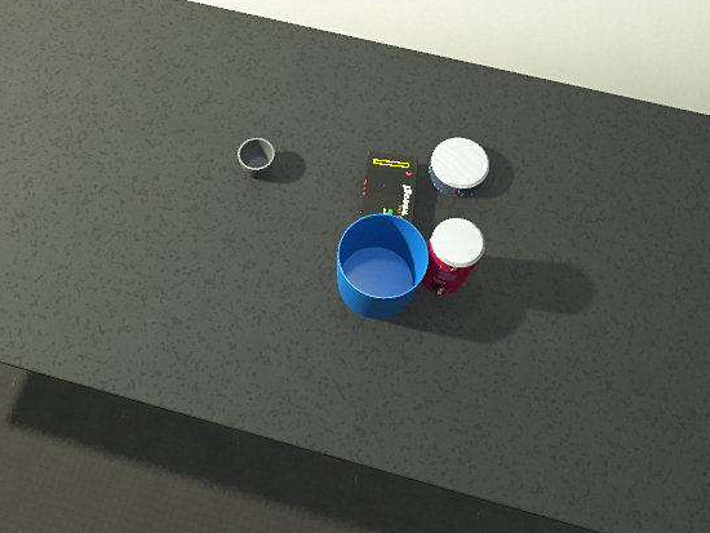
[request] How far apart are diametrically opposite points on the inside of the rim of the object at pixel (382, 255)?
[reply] 11.0 cm
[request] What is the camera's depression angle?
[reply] 70 degrees
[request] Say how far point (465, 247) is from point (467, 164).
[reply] 18.9 cm
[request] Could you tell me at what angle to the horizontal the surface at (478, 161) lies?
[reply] 0 degrees
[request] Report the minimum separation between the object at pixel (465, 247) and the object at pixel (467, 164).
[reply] 8.9 cm
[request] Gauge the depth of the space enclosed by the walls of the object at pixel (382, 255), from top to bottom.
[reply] 10.4 cm
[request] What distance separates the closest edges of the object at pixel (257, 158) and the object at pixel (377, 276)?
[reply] 16.8 cm
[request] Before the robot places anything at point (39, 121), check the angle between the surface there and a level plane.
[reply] 0 degrees
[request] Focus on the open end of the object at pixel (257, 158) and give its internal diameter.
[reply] 4.7 cm
